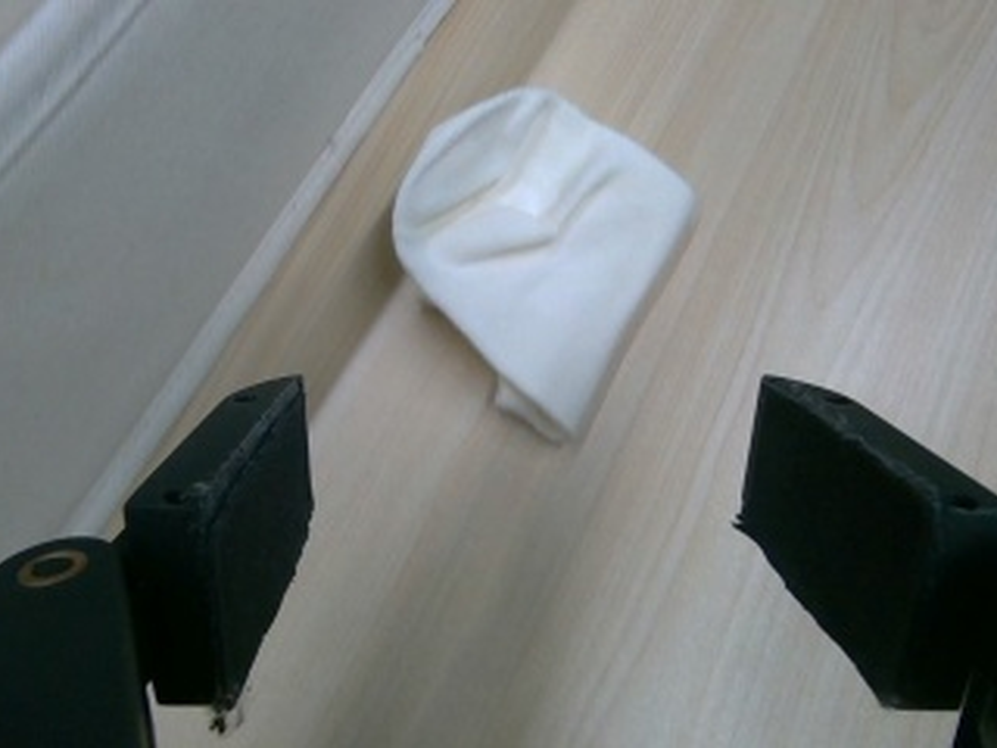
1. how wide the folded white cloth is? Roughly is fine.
About 77 mm.
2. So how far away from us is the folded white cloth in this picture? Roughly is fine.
Its depth is about 199 mm.
